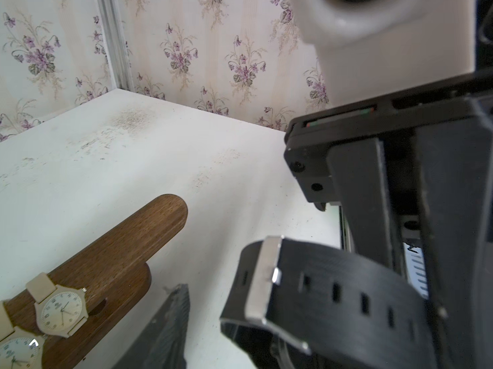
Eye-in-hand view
Would a gripper nudging the dark brown wooden bar stand @ (x=125, y=246) straight to the image's vertical midline push it right or left?
=> right
Would it be wrong to say the part of the dark brown wooden bar stand @ (x=125, y=246) is in the right half of the picture?
=> yes
